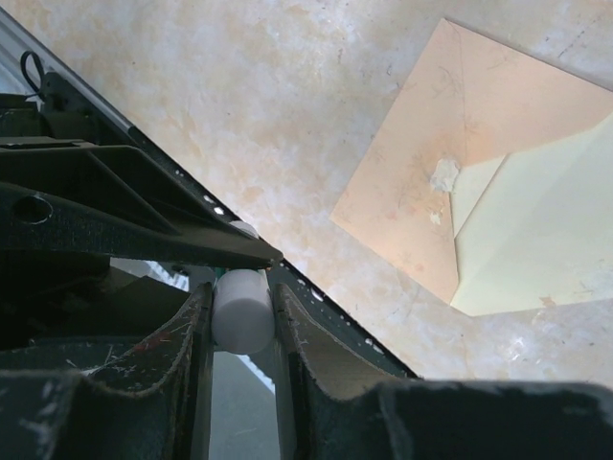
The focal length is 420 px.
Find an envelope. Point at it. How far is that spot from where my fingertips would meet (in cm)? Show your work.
Where the fingertips would meet: pixel (246, 290), depth ~ 14.9 cm
Envelope: pixel (489, 198), depth ~ 27.0 cm
Forward = object depth - fingertip depth = 27.0 - 14.9 = 12.1 cm
Right of the fingertips ~ 15.6 cm
Down from the fingertips ~ -4.3 cm
Straight-line distance = sqrt(forward**2 + right**2 + down**2) = sqrt(12.1**2 + 15.6**2 + (-4.3)**2) = 20.2 cm
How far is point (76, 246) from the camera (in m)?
0.12
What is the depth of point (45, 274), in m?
0.15
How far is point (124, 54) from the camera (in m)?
0.43
